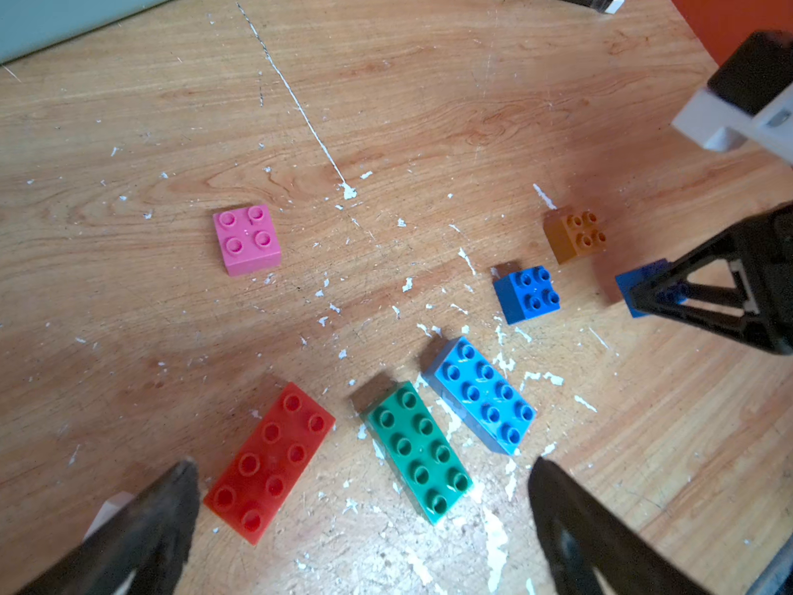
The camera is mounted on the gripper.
[INFO] Up or down in image to aim the jaws at the pink square at (250,244): up
[INFO] the pink square at (250,244) left/right of gripper: left
[INFO] axial distance tip to the pink square at (250,244) (meters): 0.124
